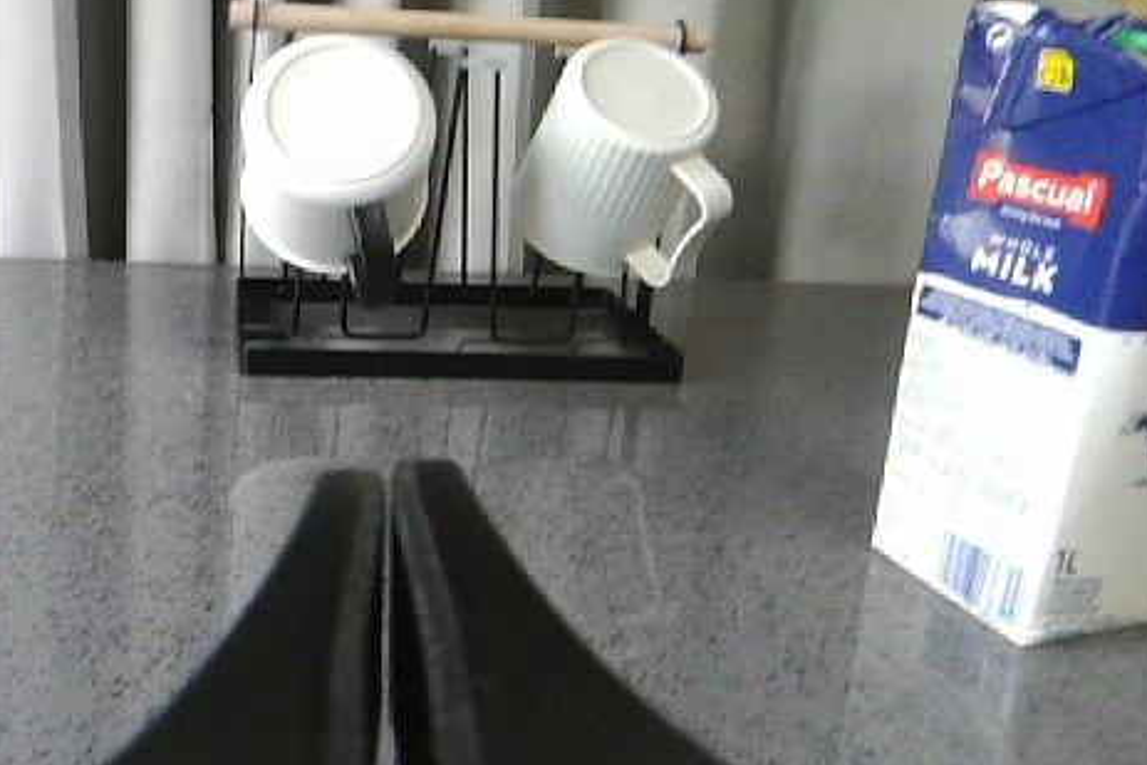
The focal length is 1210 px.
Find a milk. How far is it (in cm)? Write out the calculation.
Position in the image: (1054, 347)
Opposite edges: (1020, 645), (1120, 19)
Size in the image = sqrt((1120 - 1020)^2 + (645 - 19)^2) = 634 px
Real size ≈ 19.9 cm
Depth = focal length * real size / size in the image = 1210 * 19.9 / 634 = 38.0 cm
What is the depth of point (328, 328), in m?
0.658
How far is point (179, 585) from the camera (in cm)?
39.2
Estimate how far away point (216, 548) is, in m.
0.418
